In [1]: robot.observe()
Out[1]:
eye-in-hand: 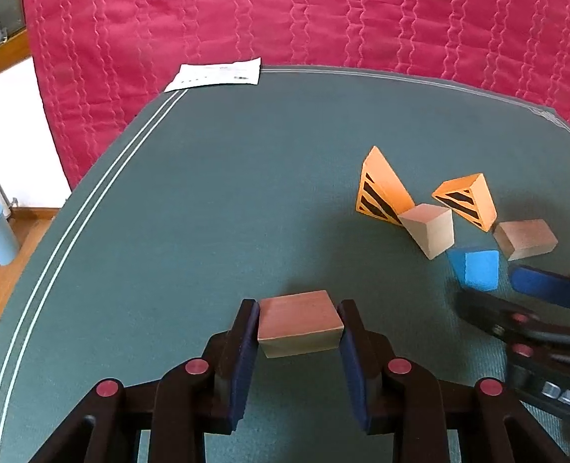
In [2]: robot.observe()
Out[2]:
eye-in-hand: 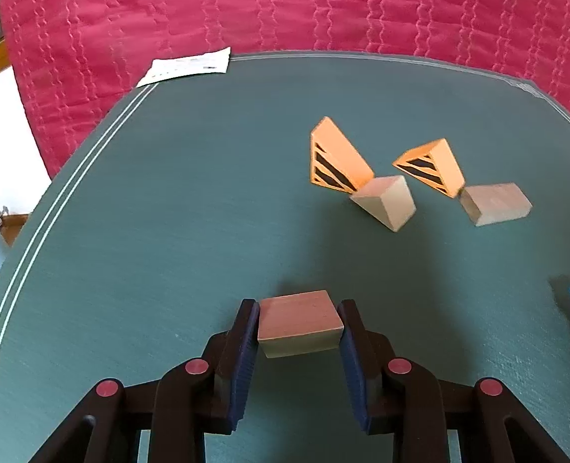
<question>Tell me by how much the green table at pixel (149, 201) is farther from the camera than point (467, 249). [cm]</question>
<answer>4.6 centimetres</answer>
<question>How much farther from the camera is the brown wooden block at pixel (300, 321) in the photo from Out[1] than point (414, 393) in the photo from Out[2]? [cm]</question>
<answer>4.4 centimetres</answer>
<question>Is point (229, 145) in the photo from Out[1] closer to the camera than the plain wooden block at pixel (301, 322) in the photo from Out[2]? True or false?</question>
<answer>false</answer>
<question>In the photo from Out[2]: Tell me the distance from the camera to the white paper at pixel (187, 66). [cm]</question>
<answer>43.3 centimetres</answer>
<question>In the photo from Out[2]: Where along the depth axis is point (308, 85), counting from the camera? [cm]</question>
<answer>36.0 centimetres</answer>
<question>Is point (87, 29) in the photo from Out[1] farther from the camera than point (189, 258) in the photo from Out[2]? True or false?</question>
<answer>true</answer>
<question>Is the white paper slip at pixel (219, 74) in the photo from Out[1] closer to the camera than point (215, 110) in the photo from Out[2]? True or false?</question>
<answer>false</answer>
